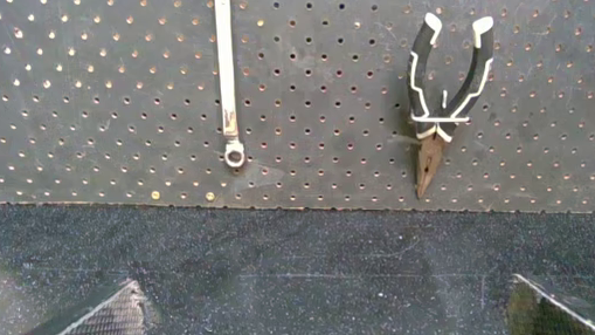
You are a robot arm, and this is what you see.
**Question:** i need the depth for the spot at pixel (257, 243)
I need it in cm.
**Answer:** Approx. 33.8 cm

**Question:** For this image, determine the depth of the pegboard at (68, 89). I need it in cm.
**Answer:** Approx. 33.6 cm

**Question:** How far is it from the pegboard at (68, 89) over to the spot at pixel (19, 102) in cm?
**Answer:** Approx. 4.8 cm

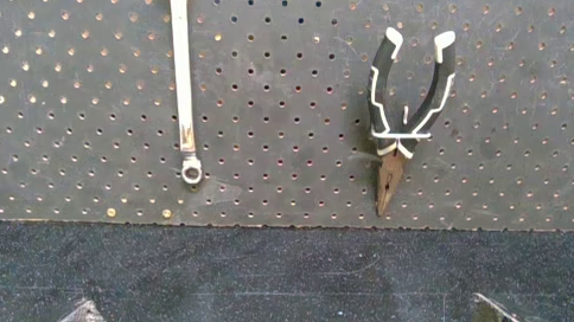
**Question:** i need the depth for the spot at pixel (547, 52)
I need it in cm.
**Answer:** Approx. 32.3 cm

**Question:** For this image, determine the depth of the wrench at (182, 71). I need it in cm.
**Answer:** Approx. 31.1 cm

**Question:** How far is it from the spot at pixel (547, 52) over to the wrench at (182, 71) in cm?
**Answer:** Approx. 29.8 cm

